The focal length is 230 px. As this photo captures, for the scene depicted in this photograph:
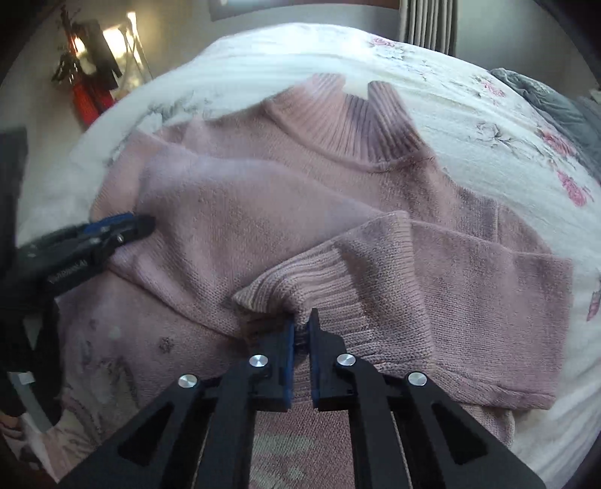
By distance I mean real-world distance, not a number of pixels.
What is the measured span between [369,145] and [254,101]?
0.153 meters

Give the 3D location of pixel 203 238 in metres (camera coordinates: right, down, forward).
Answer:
(-0.064, -0.012, 0.144)

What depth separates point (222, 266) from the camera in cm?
14.1

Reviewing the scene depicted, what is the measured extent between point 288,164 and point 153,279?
0.455 feet

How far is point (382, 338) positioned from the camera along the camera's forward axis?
0.384ft

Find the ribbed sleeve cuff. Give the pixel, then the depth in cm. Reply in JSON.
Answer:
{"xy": [300, 285], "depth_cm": 11.9}

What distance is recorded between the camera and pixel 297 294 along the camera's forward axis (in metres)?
0.116

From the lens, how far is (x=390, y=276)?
0.407 feet

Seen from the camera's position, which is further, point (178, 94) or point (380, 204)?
point (178, 94)

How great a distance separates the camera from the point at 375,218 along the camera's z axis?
13.9cm

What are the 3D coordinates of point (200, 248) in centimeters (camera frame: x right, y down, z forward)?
(-6.6, -0.5, 14.2)

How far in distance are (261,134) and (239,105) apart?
9.4cm

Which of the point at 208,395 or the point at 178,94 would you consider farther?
the point at 178,94

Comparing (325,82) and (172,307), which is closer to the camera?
(172,307)

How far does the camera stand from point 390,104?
0.671 feet

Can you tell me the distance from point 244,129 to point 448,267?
0.213 m

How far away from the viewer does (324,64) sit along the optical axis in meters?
0.298

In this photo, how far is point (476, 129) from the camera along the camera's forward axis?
0.218 meters
